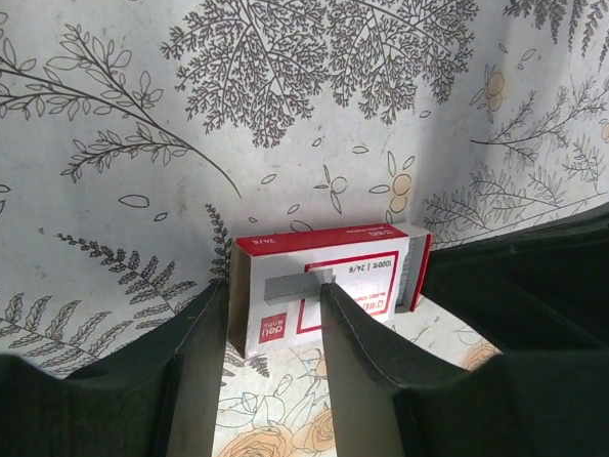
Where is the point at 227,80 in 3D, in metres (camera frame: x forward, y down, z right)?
(0.129, -0.044, -0.023)

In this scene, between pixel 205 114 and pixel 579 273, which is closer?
pixel 205 114

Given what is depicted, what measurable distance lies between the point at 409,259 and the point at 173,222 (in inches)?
3.75

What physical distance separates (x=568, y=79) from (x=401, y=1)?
11.3 centimetres

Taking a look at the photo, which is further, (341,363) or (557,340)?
(557,340)

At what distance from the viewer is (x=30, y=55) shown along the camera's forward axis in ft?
0.33

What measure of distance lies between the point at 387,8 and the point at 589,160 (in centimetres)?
16.8

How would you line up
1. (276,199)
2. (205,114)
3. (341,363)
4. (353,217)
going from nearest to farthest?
(341,363)
(205,114)
(276,199)
(353,217)

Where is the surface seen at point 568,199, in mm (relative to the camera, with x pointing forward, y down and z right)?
(253, -16, 148)

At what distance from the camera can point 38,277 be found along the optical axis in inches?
4.63

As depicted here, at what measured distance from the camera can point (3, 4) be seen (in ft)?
0.31

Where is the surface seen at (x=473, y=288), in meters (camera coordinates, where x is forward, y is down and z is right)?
(0.177, 0.024, 0.066)

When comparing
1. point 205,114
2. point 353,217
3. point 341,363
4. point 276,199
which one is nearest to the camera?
point 341,363

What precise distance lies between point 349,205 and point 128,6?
98 millimetres

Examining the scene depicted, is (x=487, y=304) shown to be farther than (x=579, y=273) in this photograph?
Yes

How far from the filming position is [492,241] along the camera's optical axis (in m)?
0.17

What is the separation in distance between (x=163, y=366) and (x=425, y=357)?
4.8 centimetres

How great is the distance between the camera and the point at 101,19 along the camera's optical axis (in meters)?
0.11

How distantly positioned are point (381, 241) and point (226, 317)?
0.06m

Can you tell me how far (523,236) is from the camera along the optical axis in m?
0.17

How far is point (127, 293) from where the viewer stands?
0.13m

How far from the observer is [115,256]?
0.418ft

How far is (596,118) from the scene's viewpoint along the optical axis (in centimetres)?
24.0
